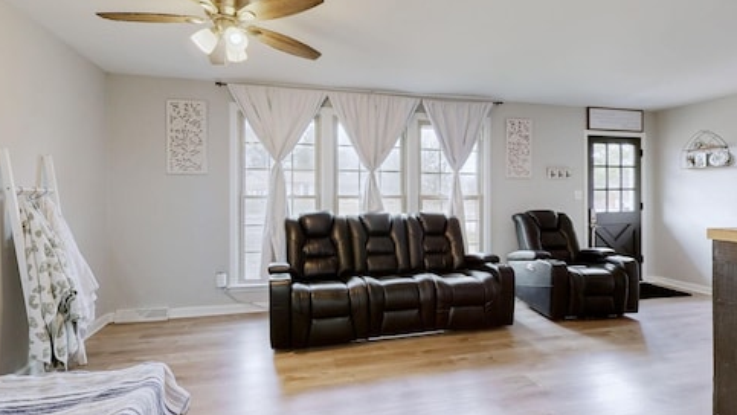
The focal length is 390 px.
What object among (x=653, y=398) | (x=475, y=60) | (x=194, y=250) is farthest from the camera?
(x=194, y=250)

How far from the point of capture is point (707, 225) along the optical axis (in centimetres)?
490

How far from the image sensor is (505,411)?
224 cm

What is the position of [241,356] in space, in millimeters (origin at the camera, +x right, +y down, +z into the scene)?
(-974, 1141, 3050)

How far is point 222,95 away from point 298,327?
254 centimetres

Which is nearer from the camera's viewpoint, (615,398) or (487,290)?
(615,398)

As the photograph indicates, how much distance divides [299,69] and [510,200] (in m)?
3.04

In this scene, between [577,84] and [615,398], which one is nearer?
[615,398]

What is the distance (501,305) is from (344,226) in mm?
1633

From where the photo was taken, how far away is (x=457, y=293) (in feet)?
11.3

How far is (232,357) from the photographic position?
3.02 metres

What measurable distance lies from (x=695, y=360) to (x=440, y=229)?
2228mm

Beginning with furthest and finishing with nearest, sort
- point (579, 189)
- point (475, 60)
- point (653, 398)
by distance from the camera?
point (579, 189) > point (475, 60) > point (653, 398)

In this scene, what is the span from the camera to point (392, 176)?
465 centimetres

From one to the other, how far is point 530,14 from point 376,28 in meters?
1.03

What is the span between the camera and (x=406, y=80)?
13.2ft

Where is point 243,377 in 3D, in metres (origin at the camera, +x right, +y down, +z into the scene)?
(-0.85, 1.15, 2.70)

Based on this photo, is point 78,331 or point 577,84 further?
point 577,84

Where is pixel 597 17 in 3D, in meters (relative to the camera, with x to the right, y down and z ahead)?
(1.52, -1.27, 2.55)

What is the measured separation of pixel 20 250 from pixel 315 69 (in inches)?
102

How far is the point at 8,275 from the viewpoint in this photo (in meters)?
2.54

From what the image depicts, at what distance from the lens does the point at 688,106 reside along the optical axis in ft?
16.5

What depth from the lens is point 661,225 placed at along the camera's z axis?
17.9ft
